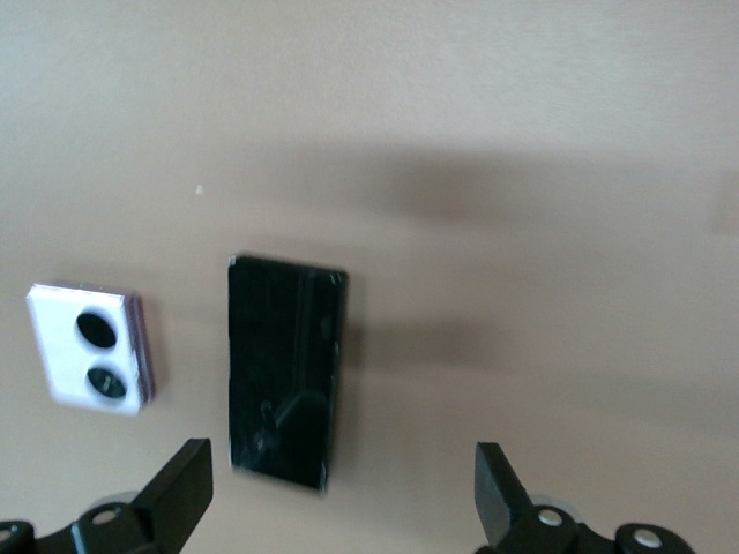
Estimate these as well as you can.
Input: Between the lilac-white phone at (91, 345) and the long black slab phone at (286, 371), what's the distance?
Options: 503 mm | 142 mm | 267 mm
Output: 142 mm
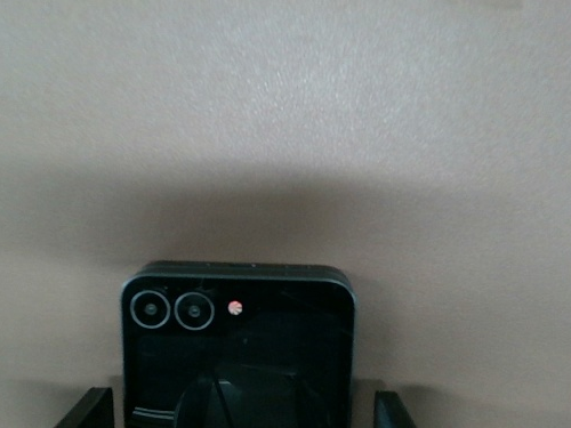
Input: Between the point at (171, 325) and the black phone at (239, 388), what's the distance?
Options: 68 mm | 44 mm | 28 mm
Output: 28 mm
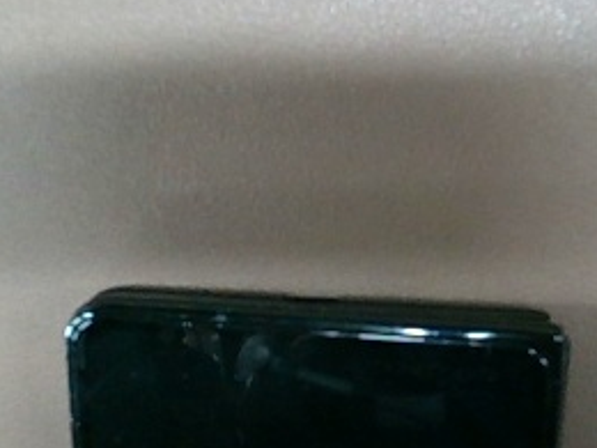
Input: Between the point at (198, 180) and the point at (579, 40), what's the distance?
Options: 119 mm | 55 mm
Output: 55 mm
